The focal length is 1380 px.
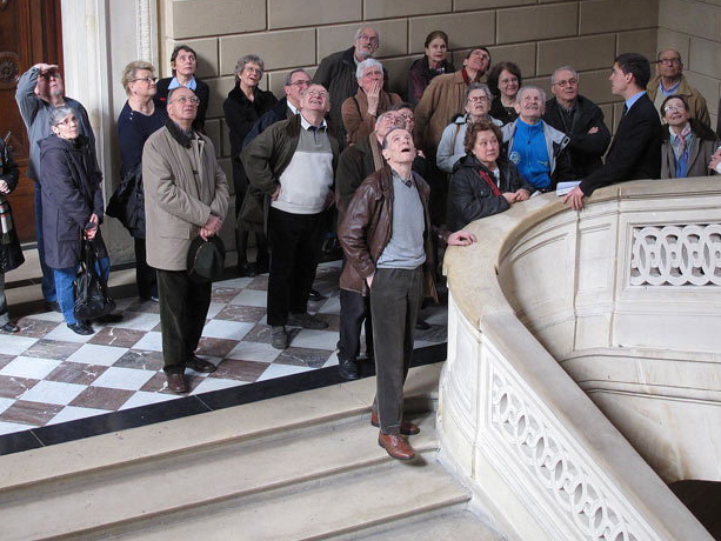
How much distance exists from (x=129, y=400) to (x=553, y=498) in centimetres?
256

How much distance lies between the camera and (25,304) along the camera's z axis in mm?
8994

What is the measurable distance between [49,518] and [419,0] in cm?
545

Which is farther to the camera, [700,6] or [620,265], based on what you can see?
[700,6]

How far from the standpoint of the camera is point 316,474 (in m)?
7.07

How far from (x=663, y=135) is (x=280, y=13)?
10.6 feet

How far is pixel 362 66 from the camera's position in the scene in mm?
8864

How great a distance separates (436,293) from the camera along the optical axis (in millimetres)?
8652

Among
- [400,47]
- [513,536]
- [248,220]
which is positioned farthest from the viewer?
[400,47]

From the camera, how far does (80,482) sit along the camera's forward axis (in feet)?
22.5

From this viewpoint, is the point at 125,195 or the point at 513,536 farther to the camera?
the point at 125,195

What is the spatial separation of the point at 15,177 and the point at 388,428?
292 cm

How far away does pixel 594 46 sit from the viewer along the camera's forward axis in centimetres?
1138

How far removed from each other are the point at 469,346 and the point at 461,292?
28 cm

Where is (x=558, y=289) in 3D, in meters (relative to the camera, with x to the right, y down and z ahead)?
(1.10, 0.11, 7.66)

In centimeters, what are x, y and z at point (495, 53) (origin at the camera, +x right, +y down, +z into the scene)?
(108, -173, 1094)

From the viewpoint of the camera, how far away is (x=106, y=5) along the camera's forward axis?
9525mm

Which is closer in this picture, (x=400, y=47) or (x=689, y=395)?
(x=689, y=395)

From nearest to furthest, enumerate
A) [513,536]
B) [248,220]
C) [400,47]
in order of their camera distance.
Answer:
[513,536]
[248,220]
[400,47]

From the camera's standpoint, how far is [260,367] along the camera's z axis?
8135mm

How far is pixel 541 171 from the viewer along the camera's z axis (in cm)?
843

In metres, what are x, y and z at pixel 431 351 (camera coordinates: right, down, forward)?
(0.43, 0.49, 8.39)

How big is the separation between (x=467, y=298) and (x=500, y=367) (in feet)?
1.54
